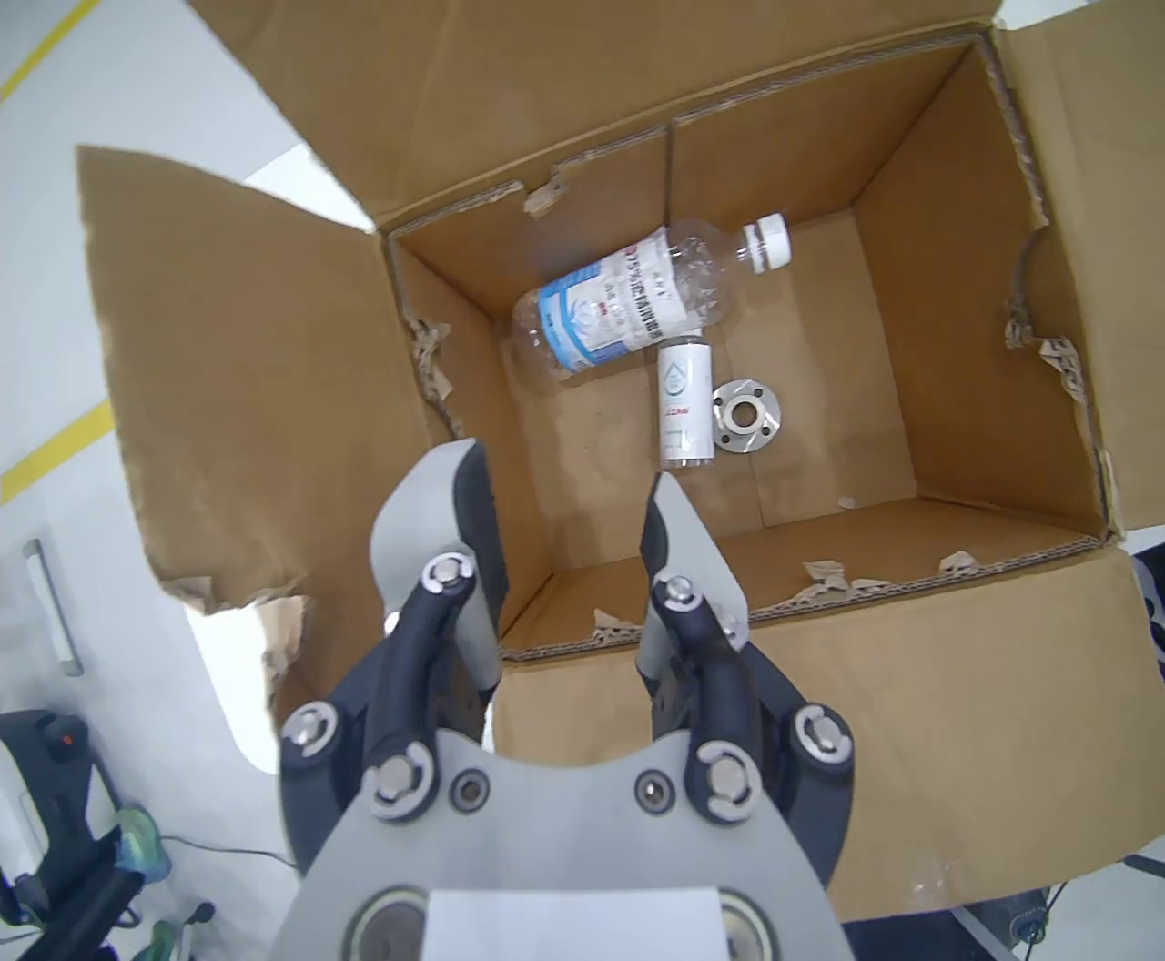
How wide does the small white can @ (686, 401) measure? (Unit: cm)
I'd put it at 3.6 cm.
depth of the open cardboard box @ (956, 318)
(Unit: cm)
Roughly 23.1 cm from the viewpoint.
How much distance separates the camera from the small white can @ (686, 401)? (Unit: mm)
Its depth is about 296 mm.
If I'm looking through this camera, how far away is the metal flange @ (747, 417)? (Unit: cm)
Roughly 32.1 cm.
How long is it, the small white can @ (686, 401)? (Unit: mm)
Roughly 87 mm.
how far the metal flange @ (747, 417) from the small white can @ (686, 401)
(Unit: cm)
About 5.8 cm apart.
